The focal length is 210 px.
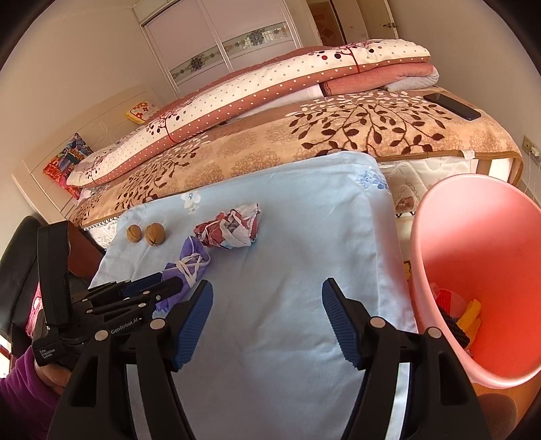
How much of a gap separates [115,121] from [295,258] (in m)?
2.048

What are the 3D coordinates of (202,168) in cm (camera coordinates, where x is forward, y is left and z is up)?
(43.5, 14.7, 13.7)

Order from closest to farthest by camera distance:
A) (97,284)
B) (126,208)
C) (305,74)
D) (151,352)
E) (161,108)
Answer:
(151,352), (97,284), (305,74), (126,208), (161,108)

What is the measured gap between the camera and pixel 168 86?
6.696 ft

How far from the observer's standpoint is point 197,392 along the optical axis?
0.138 metres

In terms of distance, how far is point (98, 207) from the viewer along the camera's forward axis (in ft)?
2.118

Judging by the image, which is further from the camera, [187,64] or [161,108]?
[187,64]

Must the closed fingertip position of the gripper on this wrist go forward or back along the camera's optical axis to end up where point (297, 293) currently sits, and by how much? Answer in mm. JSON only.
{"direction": "forward", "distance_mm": 53}

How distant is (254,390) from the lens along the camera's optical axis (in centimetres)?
13.1

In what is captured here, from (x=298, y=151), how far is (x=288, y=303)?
275mm

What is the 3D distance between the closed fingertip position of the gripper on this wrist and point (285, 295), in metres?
0.063

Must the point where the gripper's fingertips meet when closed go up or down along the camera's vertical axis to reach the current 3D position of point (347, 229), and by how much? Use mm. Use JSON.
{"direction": "up", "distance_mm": 36}

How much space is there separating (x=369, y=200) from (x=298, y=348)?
0.564ft

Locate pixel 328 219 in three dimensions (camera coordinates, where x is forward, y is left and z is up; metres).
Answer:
(0.225, -0.066, 0.012)

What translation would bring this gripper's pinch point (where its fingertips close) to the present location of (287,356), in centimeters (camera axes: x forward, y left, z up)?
(1.5, -1.4, -6.4)

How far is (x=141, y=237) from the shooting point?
34.6 cm

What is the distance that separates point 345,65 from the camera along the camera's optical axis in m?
0.378

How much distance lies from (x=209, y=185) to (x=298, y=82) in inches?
14.41

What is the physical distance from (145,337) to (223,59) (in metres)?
2.797

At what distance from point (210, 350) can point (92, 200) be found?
106.4cm

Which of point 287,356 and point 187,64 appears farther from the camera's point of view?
point 187,64

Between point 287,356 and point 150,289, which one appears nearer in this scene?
point 287,356

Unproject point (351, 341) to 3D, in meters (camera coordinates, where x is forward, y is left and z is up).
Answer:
(0.072, -0.034, -0.045)

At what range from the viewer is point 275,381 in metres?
0.132

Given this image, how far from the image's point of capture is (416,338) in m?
0.065

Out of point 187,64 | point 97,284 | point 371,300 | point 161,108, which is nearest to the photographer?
point 371,300

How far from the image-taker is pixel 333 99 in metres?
0.445
